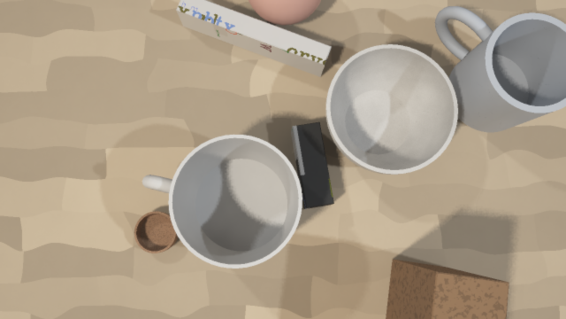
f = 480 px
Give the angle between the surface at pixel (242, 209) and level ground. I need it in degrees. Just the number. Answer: 0
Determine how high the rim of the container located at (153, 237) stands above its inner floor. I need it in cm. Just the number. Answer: 1.1
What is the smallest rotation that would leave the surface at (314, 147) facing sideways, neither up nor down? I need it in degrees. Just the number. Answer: 90
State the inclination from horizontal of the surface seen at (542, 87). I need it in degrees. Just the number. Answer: 89
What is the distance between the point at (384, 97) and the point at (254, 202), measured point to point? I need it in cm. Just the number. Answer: 14.6
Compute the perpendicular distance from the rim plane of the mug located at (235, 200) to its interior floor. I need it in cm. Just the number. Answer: 7.1
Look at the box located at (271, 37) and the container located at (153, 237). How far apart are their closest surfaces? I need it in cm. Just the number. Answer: 15.8
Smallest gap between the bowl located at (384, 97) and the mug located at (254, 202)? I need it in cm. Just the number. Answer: 4.1
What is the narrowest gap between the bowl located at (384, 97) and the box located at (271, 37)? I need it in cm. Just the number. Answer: 1.5
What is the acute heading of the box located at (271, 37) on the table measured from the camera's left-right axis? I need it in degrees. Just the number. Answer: 21
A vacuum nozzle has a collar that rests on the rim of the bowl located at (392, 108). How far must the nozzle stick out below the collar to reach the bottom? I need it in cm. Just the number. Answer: 5.1
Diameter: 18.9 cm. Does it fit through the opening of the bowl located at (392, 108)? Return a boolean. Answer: false
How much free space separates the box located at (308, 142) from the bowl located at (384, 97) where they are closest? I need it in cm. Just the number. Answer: 0.7
